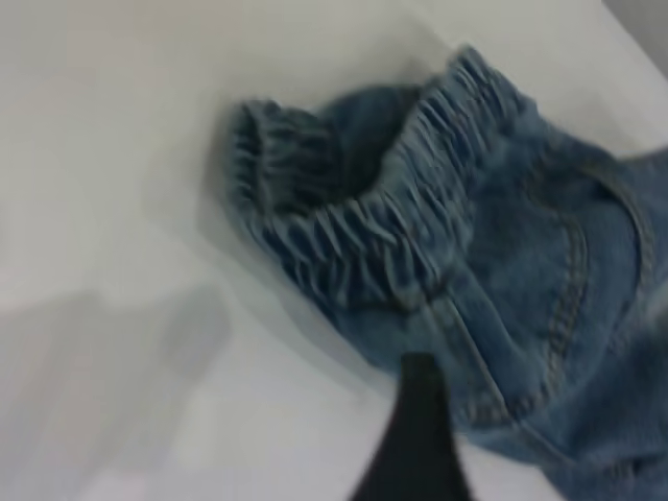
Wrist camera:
**Question:** Which lies at the greater depth: the spot at pixel (x=507, y=348) or the spot at pixel (x=518, y=137)? Tell me briefly.
**Answer:** The more distant is the spot at pixel (x=518, y=137).

**Question:** How far does the spot at pixel (x=370, y=132) sit from the spot at pixel (x=381, y=192)? Tell me briefly.
**Answer:** Approximately 7.4 cm.

**Question:** distance from camera to the spot at pixel (x=210, y=305)? Tell me briefly.
**Answer:** Its depth is about 25.1 cm.

**Question:** What distance separates the spot at pixel (x=105, y=157) from the camera? Tell me briefly.
**Answer:** Estimated at 23.3 cm.

**Question:** What is the depth value of the spot at pixel (x=381, y=192)? Tell me briefly.
**Answer:** It's about 20.9 cm away.

**Question:** What's the camera's distance to the spot at pixel (x=353, y=419)? Tell me briefly.
**Answer:** 29.4 cm, roughly.

**Question:** What's the distance from my viewpoint to the spot at pixel (x=370, y=132)? Tell me briefly.
**Answer:** Somewhere near 27.6 cm.

